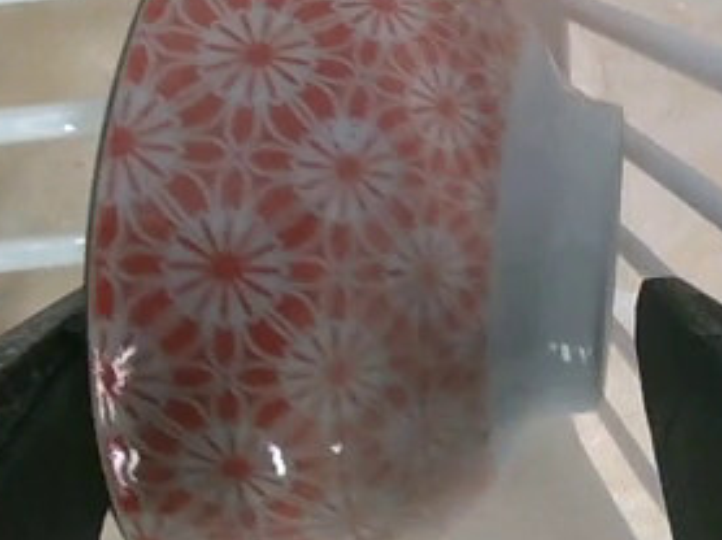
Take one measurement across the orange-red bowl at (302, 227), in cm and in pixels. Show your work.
Physical size ≈ 6.4 cm
Edge pixels: (89, 217), (613, 269)
Size in pixels = √((613 - 89)² + (269 - 217)²) = 527 px
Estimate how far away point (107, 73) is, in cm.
22.0
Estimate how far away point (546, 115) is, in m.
0.128
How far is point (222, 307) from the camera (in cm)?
10.5
